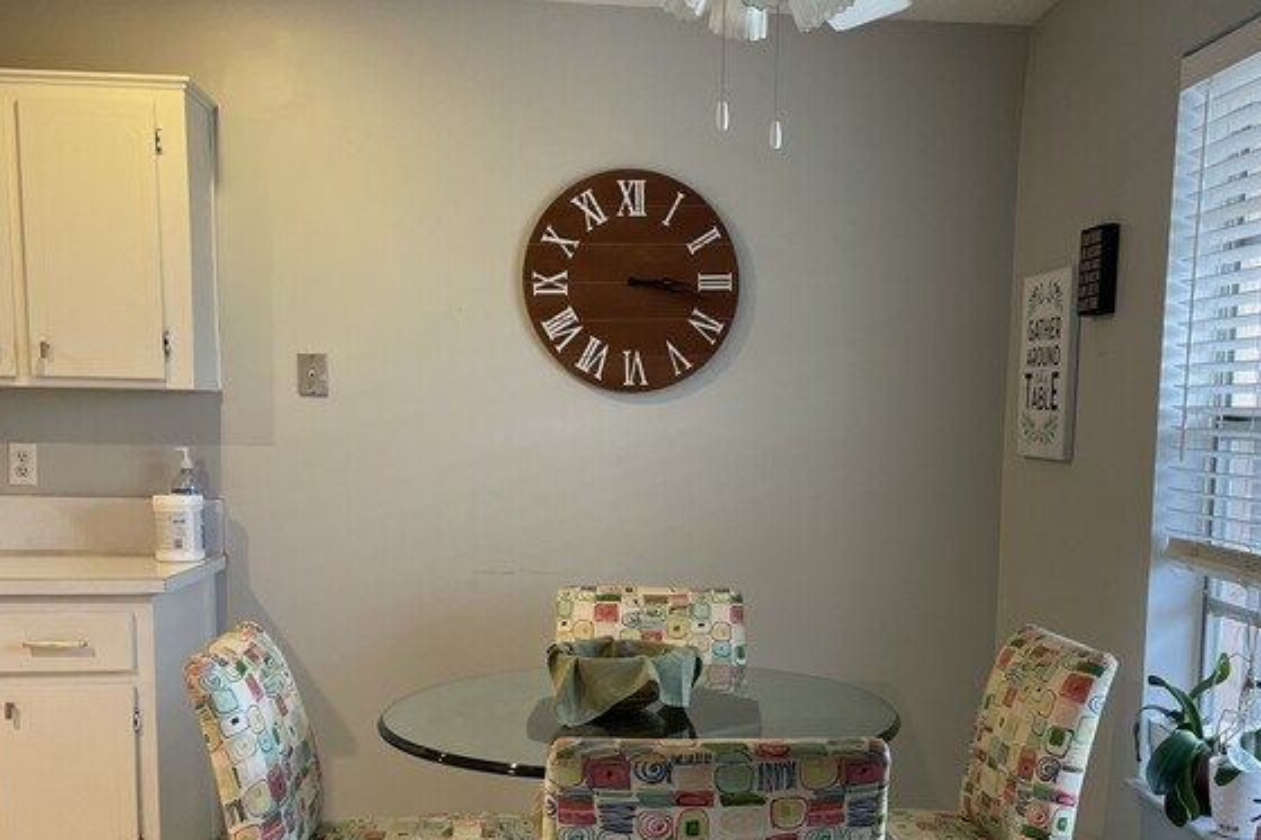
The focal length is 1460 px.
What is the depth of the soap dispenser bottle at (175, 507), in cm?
374.4
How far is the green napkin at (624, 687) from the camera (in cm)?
270.1
